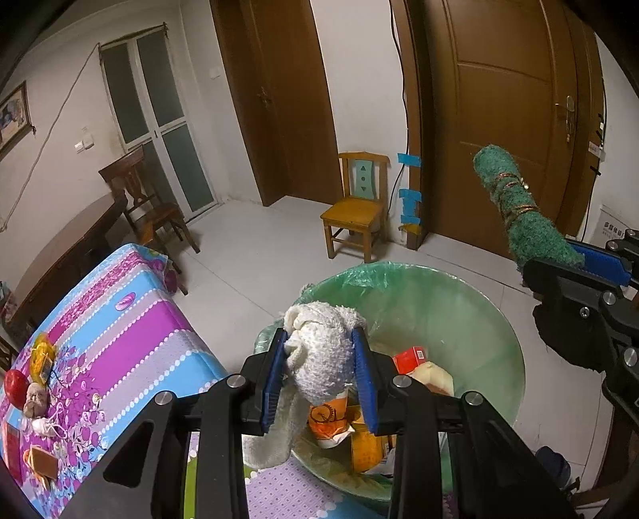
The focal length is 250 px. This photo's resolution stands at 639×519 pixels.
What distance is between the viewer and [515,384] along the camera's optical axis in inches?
5.68

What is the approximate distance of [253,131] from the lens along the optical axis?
6.024ft

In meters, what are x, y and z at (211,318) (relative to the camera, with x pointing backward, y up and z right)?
(-1.351, -0.286, -0.645)

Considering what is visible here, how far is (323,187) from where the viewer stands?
6.497ft

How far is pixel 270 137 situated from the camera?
1.965m

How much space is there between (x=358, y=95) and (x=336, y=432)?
4.584 ft

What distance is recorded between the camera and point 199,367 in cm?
22.1

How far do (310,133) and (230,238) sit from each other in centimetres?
108.7

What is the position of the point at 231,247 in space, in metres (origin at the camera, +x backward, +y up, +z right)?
(-1.877, 0.189, -0.705)

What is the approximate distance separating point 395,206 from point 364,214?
0.229 metres

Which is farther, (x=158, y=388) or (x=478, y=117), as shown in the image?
(x=478, y=117)

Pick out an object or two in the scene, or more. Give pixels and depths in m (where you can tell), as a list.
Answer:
- red apple [16, 387]
- small yellow chair [358, 208]: 1.376 m
- green-lined trash bin [471, 304]: 0.223 m
- yellow packet [42, 357]
- crumpled white cloth [324, 359]: 0.099 m

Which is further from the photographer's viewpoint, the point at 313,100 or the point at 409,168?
the point at 313,100

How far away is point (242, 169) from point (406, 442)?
8.377ft

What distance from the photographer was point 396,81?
0.871 meters

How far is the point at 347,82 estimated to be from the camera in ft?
3.362

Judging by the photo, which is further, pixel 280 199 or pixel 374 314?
pixel 280 199

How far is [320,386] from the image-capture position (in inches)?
3.81
